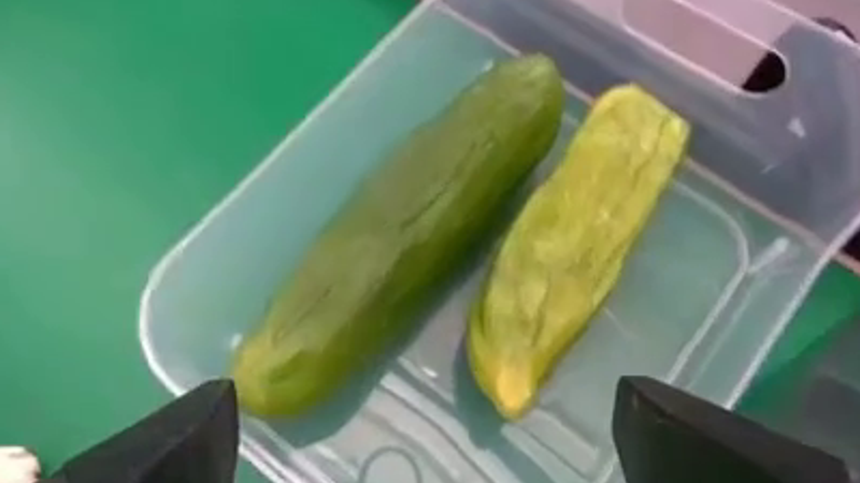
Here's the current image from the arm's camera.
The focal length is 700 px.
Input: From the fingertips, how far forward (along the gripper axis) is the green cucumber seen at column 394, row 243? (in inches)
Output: About 5 inches.
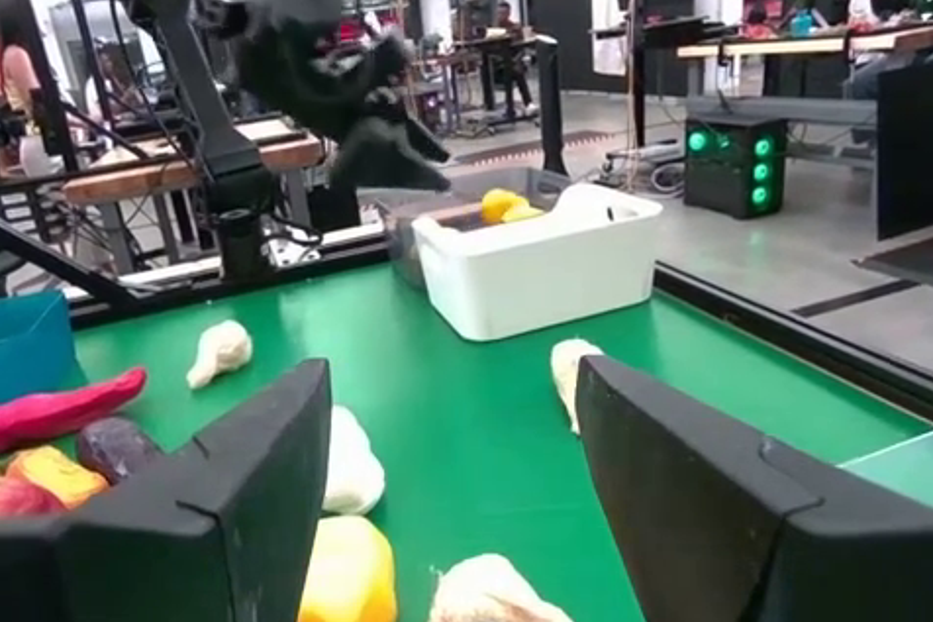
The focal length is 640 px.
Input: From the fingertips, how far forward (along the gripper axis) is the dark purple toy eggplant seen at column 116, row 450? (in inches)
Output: About 9 inches.
